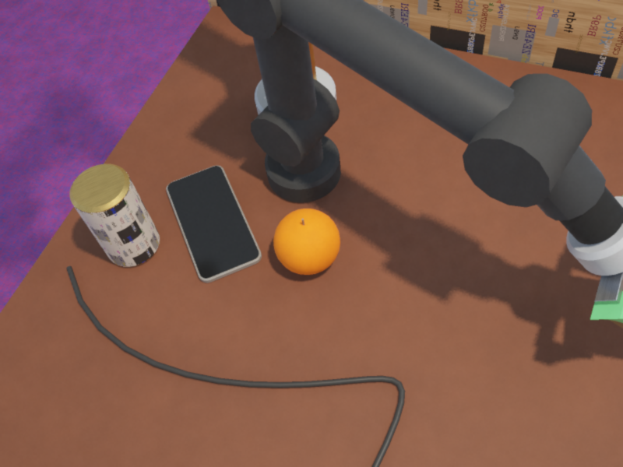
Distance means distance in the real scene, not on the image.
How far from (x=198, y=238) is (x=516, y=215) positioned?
38.1 centimetres

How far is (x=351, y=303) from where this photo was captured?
74.5 centimetres

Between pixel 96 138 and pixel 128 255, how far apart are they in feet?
4.307

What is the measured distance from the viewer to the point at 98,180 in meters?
0.719

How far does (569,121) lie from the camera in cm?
49.6

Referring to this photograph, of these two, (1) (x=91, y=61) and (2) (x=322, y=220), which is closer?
(2) (x=322, y=220)

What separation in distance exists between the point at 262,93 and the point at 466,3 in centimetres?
29.8

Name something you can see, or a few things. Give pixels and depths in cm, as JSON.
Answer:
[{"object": "can", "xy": [115, 214], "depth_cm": 71.3}, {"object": "phone", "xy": [212, 224], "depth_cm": 81.2}]

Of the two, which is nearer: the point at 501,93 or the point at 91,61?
the point at 501,93

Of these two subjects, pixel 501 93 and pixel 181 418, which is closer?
pixel 501 93

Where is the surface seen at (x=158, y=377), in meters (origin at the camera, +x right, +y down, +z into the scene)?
(-0.165, 0.155, 0.718)

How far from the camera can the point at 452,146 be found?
33.60 inches

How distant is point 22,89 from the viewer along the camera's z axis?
2126mm

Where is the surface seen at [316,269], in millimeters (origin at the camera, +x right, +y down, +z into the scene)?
(6, 40, 735)

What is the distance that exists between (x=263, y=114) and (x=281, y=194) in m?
0.122

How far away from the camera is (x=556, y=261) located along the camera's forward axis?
29.45 inches

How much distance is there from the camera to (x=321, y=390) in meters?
0.692

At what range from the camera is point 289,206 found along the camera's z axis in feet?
2.711
